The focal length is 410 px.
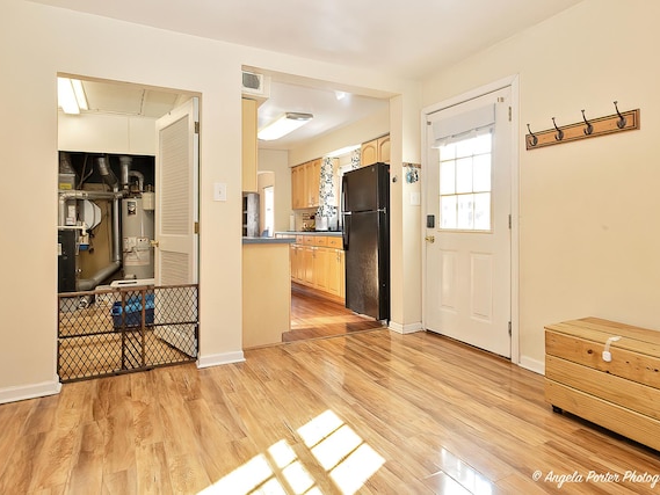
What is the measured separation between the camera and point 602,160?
7.96ft

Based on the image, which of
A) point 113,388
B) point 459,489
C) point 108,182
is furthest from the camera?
point 108,182

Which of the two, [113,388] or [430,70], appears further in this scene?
[430,70]

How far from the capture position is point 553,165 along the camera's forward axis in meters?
2.71

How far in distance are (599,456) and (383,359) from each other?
153 cm

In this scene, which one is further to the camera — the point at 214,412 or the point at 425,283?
the point at 425,283

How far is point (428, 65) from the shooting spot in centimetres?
350

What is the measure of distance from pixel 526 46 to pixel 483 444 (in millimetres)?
2616

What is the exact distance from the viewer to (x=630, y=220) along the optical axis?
90.3 inches

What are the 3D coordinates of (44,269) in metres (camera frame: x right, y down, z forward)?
(-1.73, 0.13, 2.48)

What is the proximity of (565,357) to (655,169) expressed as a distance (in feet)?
3.66

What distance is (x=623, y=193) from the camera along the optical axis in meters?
2.32

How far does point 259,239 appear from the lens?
3.43 meters

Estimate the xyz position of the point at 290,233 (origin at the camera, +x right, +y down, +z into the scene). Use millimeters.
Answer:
(-655, -231, 6786)

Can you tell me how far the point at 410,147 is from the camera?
385 centimetres

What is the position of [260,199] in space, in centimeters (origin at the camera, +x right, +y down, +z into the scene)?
(-140, -96, 821)

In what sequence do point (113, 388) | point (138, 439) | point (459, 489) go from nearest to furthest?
1. point (459, 489)
2. point (138, 439)
3. point (113, 388)

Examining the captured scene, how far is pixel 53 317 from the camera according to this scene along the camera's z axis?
8.23ft

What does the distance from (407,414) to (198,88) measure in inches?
99.7

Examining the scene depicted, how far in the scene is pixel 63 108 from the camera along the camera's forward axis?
460 cm

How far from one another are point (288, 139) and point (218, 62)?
12.0ft

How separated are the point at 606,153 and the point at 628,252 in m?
0.59
